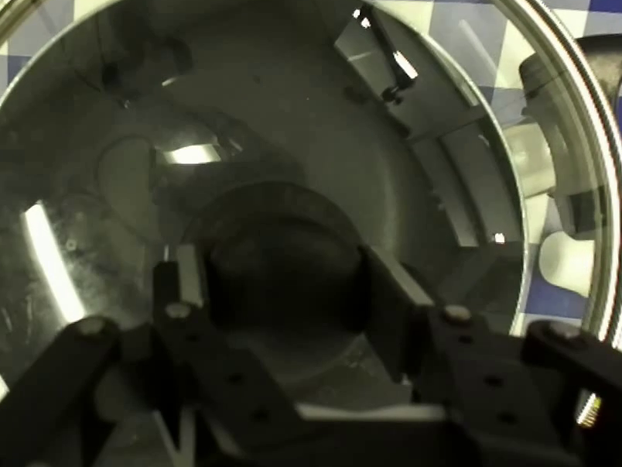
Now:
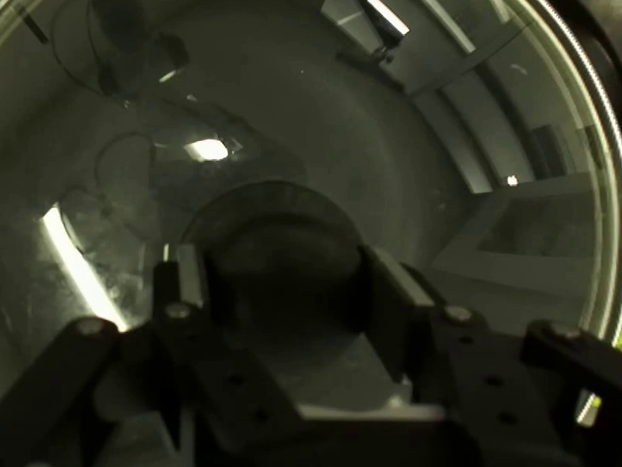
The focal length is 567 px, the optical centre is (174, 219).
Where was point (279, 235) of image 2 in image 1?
moved
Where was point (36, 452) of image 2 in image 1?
on the gripper
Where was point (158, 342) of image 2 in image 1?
on the gripper
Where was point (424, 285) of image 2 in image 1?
on the gripper
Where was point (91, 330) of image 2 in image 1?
on the gripper
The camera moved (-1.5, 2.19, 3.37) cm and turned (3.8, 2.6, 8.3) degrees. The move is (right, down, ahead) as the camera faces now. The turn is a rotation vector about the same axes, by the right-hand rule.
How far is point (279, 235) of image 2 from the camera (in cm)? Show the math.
Same point in image 1: it moved, so can't triangulate
Depth: about 15.2 cm
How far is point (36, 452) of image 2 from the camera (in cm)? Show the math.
Same point in image 1: it moves with the camera, so can't triangulate
Depth: about 8.7 cm
